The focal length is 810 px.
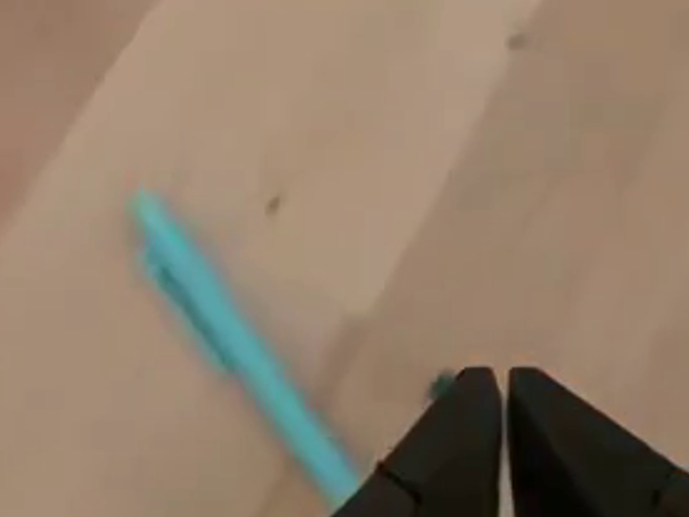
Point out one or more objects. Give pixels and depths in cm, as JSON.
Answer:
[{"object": "light blue pen", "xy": [238, 340], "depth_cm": 20.8}]

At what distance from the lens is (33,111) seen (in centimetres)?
21.8

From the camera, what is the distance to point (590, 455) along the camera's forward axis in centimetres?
7.5

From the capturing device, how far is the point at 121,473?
0.201 m

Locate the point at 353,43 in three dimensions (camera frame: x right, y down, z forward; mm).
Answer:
(3, -60, 227)

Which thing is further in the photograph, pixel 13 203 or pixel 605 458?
pixel 13 203

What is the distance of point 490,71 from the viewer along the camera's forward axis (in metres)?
0.228

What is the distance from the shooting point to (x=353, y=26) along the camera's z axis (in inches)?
8.97

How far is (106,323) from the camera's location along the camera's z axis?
20.8cm

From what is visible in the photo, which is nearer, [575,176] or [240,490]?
[240,490]

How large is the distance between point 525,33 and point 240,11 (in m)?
0.081

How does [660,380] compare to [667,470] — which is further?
[660,380]

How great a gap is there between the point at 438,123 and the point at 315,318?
64 millimetres

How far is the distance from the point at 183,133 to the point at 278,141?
0.025m

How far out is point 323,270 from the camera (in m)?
0.214

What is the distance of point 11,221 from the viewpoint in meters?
0.212

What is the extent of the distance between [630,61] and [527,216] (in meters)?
0.058

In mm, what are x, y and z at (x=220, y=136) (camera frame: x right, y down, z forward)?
(-32, -32, 219)
